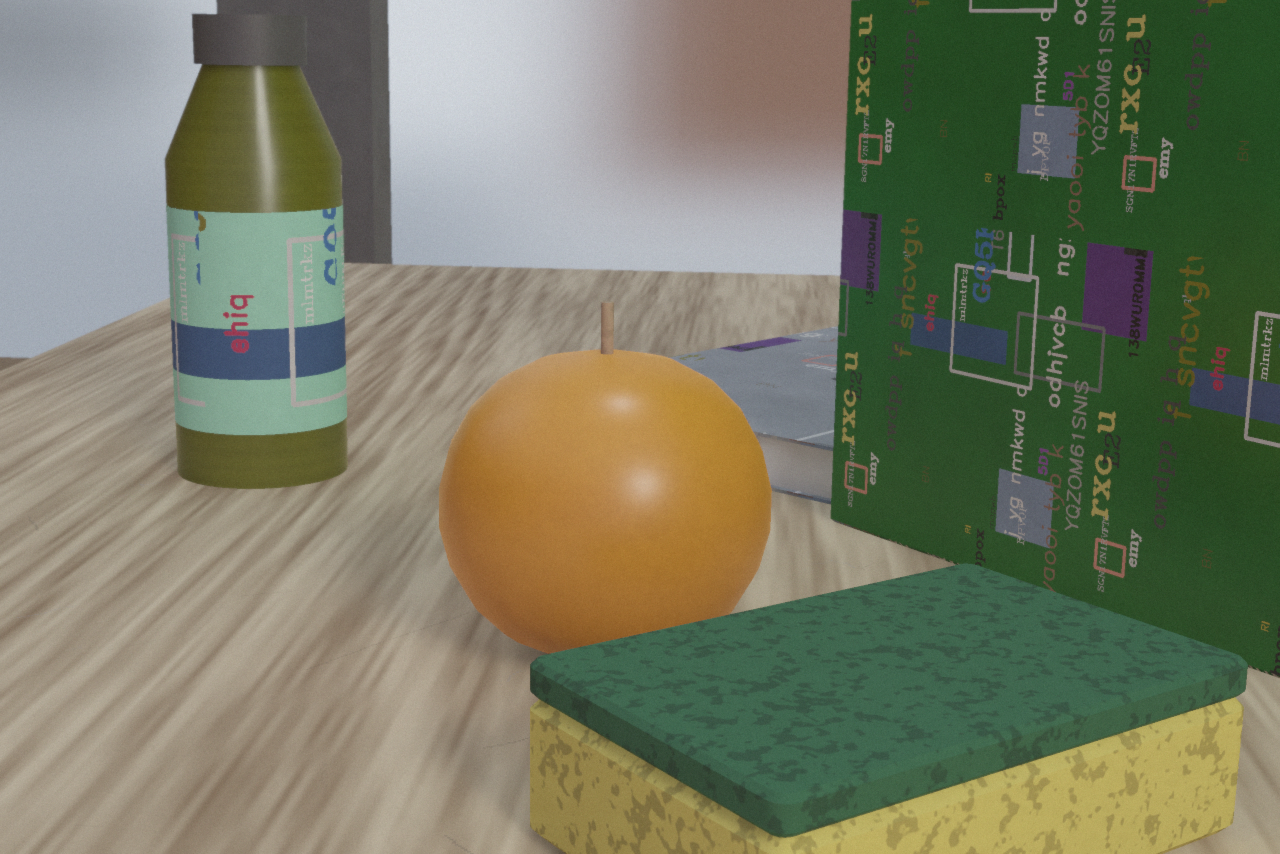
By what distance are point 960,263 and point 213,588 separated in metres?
0.184

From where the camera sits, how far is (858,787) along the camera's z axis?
22.7 centimetres

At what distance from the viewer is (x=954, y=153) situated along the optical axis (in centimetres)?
40.4

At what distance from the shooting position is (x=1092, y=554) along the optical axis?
0.383 m

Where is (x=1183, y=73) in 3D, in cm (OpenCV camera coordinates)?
(10.8, -7.0, 35.0)

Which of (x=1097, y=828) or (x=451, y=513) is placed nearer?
(x=1097, y=828)

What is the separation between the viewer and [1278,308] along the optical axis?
13.31 inches

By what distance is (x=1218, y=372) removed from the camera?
0.351 metres

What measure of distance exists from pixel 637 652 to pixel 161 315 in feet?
1.770

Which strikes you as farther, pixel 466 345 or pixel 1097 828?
pixel 466 345

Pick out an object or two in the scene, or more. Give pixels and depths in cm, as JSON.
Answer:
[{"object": "sponge", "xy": [889, 729], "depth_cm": 24.3}]

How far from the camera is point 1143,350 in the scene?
0.366m

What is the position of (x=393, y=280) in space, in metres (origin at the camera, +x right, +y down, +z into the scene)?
(-0.123, -0.073, 0.881)

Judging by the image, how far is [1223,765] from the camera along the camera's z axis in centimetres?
27.3

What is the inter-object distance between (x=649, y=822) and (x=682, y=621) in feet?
0.294

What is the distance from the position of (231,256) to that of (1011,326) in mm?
204

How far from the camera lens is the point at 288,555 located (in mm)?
419

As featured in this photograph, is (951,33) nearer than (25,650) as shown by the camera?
No
